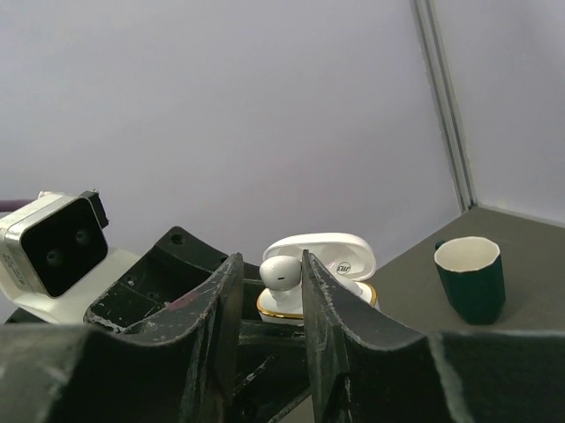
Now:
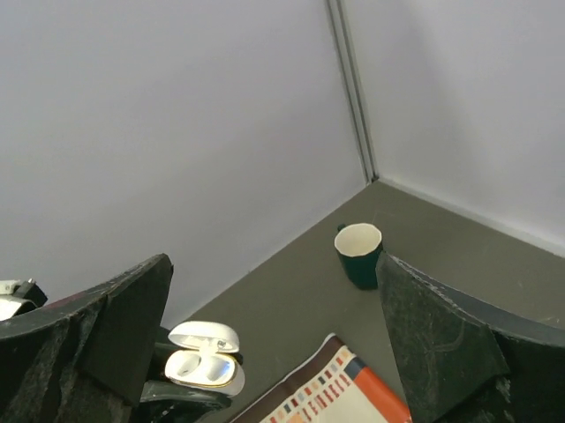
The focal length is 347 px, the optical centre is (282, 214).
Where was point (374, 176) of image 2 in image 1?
[472, 203]
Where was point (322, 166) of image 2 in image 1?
[410, 188]
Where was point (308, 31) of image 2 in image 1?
[395, 39]
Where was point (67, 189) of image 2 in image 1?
[142, 190]
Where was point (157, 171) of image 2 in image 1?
[232, 178]
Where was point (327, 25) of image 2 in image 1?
[415, 34]
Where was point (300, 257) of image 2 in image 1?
[386, 287]
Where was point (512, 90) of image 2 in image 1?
out of view
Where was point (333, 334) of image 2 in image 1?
hidden
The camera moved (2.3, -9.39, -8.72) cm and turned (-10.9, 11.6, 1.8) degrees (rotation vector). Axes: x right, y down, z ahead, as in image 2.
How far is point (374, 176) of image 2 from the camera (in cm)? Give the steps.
Same point in image 1: (472, 203)
Lens distortion: small
Without the rotation = (472, 203) rotated by (10.9, -11.6, -1.8) degrees = (391, 135)
Disparity in y = 135 - 176 = -41 px
Pixels from centre = 135 - 214 = -79 px
Depth = (focal length × move down - pixels from centre × move ahead) / disparity = (347 × (-9.39) - (-79) × (-8.72)) / (-41) = (-3258.33 - 688.88) / (-41) = -3947.21 / (-41) = 96.3 cm
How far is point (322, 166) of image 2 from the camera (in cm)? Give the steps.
Same point in image 1: (410, 188)
Lens distortion: small
Without the rotation = (410, 188) rotated by (10.9, -11.6, -1.8) degrees = (336, 120)
Disparity in y = 120 - 166 = -46 px
Pixels from centre = 120 - 214 = -94 px
Depth = (focal length × move down - pixels from centre × move ahead) / disparity = (347 × (-9.39) - (-94) × (-8.72)) / (-46) = (-3258.33 - 819.68) / (-46) = -4078.01 / (-46) = 88.7 cm
